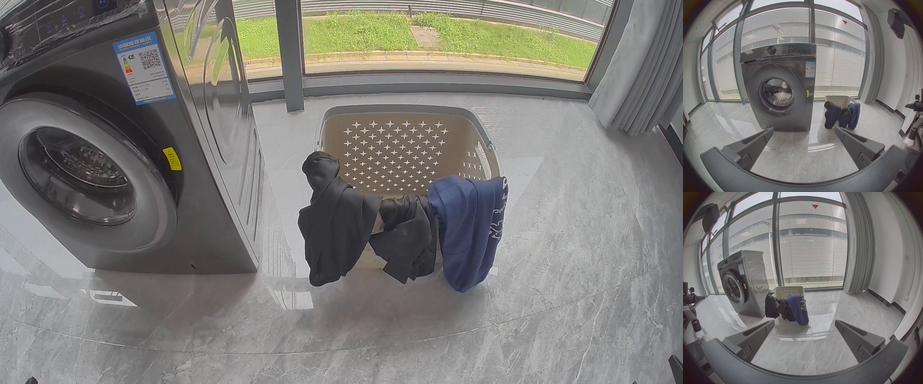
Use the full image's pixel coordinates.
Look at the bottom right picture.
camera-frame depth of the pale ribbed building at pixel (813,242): 107.5 centimetres
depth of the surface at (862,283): 112.2 centimetres
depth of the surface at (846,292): 131.0 centimetres
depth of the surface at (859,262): 95.5 centimetres
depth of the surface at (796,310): 58.7 centimetres
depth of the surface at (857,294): 119.7 centimetres
